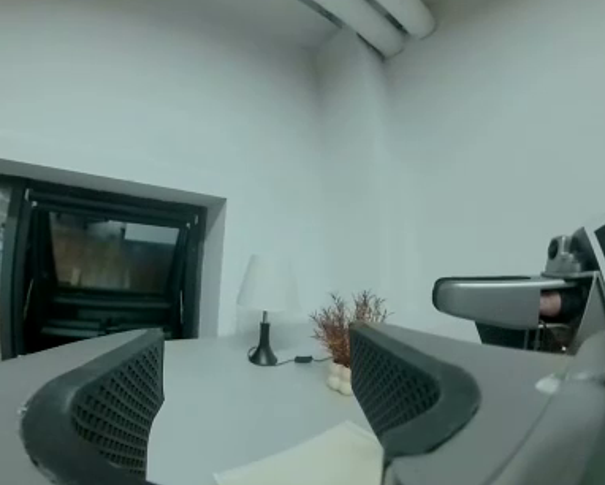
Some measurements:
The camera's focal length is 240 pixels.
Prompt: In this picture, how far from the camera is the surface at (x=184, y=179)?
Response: Around 34.0 in.

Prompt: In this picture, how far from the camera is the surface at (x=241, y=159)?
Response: Around 40.6 in.

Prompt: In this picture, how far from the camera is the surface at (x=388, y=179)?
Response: Around 45.2 in.

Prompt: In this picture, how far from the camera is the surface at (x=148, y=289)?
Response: Around 49.9 in.

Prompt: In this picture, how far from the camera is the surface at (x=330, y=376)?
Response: Around 25.6 in.

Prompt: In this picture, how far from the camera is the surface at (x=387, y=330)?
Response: Around 3.6 in.

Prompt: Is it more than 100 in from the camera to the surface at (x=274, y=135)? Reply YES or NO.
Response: NO

